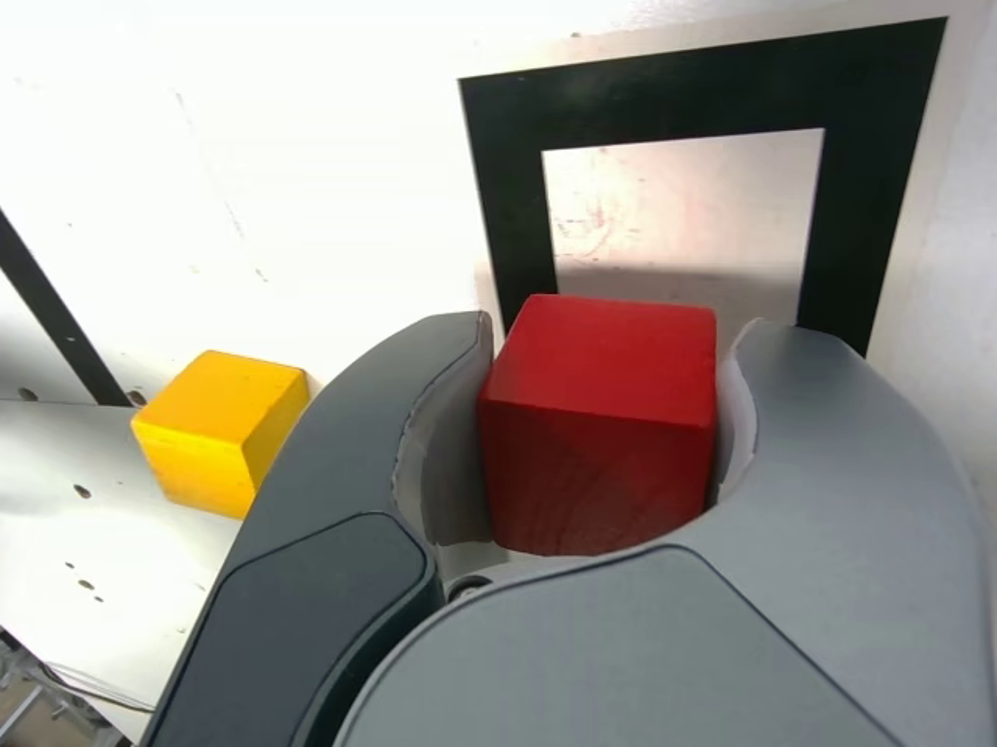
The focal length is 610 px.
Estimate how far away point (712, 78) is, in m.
0.128
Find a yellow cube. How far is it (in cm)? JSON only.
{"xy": [220, 428], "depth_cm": 19.1}
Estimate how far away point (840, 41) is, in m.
0.119
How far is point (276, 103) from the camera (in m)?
0.157
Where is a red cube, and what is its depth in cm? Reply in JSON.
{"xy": [600, 417], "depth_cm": 9.9}
